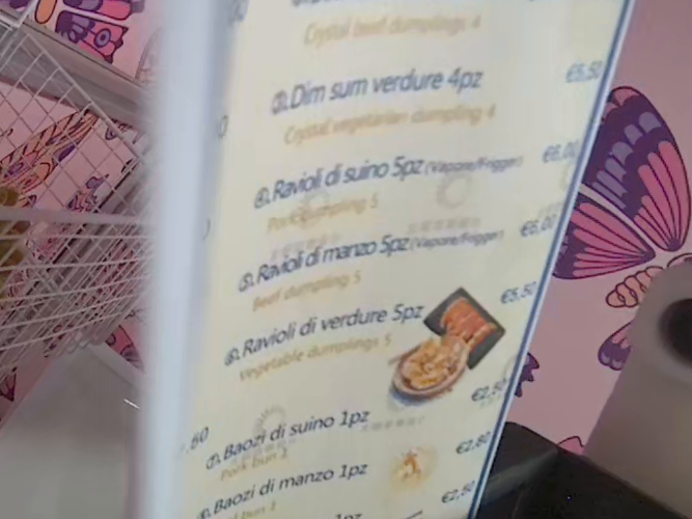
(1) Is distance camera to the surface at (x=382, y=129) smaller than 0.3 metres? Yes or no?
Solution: yes
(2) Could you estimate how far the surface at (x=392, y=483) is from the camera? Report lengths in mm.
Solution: about 186 millimetres
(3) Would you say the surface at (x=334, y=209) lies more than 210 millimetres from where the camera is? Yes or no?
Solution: no
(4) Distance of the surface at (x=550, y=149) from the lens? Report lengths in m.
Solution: about 0.160 metres
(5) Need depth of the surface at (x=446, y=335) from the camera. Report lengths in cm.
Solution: about 16.9 centimetres
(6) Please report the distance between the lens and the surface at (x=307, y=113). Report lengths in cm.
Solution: about 11.2 centimetres
